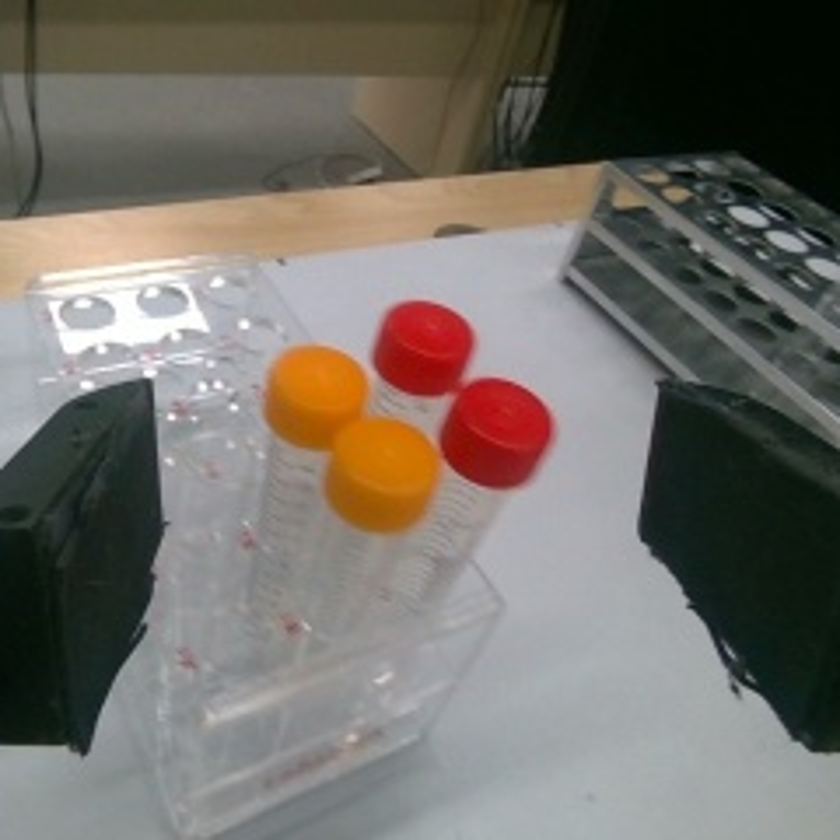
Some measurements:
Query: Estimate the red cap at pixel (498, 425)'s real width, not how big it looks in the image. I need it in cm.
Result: 1.9 centimeters
